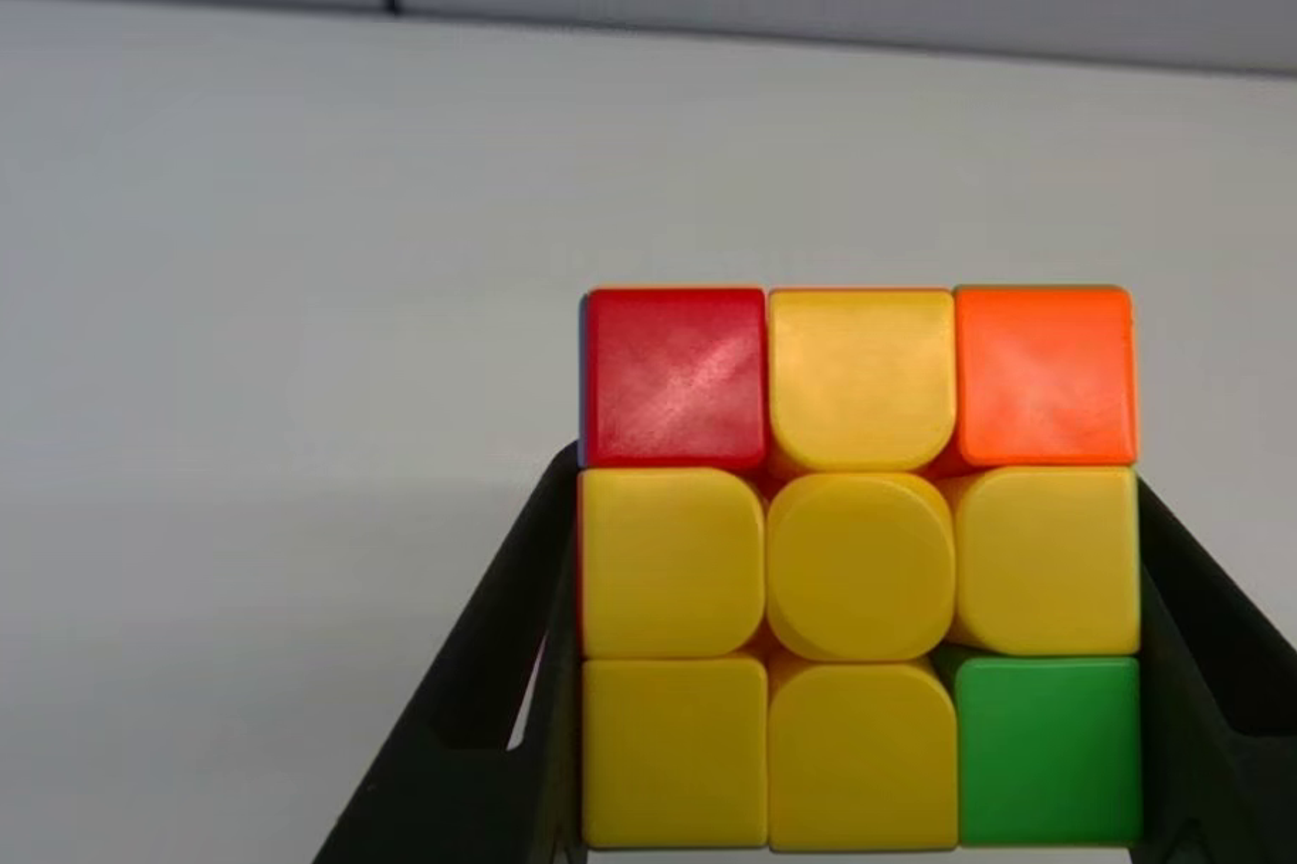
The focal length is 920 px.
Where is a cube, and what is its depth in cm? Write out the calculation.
Pixel: (673, 712)
Edges: (674, 660), (674, 846)
Size in pixels = 846 - 660 = 186 px
Physical size ~ 2.0 cm
Depth = focal length * physical size / size in pixels = 920 * 2.0 / 186 = 9.9 cm
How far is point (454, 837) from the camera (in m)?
0.074
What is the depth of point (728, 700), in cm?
9.7
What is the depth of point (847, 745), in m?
0.097
